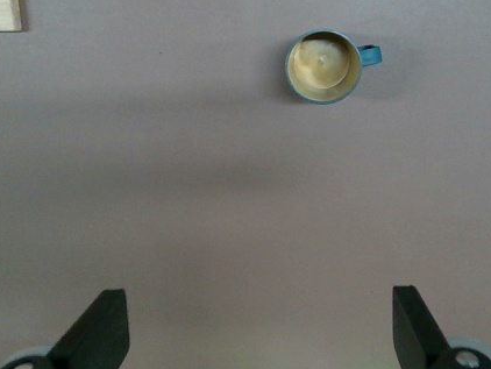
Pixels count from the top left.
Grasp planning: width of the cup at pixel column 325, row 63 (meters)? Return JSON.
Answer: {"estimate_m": 0.093}
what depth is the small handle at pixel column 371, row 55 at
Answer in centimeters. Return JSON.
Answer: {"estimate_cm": 55.5}
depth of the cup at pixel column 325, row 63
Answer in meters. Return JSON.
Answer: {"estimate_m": 0.582}
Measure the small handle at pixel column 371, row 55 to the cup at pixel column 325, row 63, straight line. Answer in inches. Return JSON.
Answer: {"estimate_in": 2.4}
